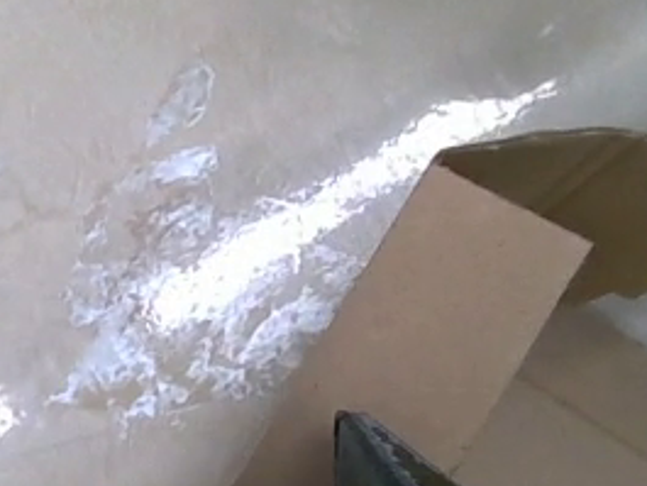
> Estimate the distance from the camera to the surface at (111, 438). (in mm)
285 millimetres.
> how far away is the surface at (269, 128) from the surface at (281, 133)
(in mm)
4 millimetres.
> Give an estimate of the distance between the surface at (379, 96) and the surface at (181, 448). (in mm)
127 millimetres.
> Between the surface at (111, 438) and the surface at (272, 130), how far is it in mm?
109 millimetres.
